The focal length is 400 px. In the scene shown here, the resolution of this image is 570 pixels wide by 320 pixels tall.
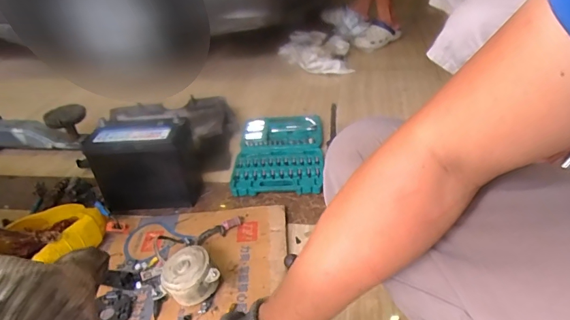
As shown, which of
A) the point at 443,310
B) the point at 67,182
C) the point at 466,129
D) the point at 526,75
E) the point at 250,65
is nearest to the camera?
the point at 526,75

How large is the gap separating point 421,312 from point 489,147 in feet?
0.641

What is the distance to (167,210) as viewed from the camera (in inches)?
40.11

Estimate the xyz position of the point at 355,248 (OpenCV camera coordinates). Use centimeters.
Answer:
(6.1, 7.7, 34.9)

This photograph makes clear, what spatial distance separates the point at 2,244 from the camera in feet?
2.649

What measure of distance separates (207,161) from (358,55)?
1.220 m

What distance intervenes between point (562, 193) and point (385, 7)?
2094 millimetres

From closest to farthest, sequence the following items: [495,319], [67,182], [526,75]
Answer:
1. [526,75]
2. [495,319]
3. [67,182]

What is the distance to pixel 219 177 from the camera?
118.1 cm

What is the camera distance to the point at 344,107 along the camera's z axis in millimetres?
1563

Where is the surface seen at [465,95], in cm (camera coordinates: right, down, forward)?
(13.5, -4.8, 29.9)

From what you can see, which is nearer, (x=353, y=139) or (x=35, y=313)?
(x=35, y=313)

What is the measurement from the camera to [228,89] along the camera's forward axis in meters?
1.607

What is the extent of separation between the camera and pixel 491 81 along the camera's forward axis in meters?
0.278

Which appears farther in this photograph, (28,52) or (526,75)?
(28,52)

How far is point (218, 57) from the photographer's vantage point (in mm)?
1853

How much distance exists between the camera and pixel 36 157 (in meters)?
1.255

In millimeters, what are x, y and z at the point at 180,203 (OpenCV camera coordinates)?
(-284, 117, 1078)

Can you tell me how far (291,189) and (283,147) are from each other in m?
0.201

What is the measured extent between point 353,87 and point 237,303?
1.171 m

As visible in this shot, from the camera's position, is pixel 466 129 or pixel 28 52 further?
pixel 28 52

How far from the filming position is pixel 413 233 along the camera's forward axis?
1.105ft

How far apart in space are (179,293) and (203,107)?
0.778 metres
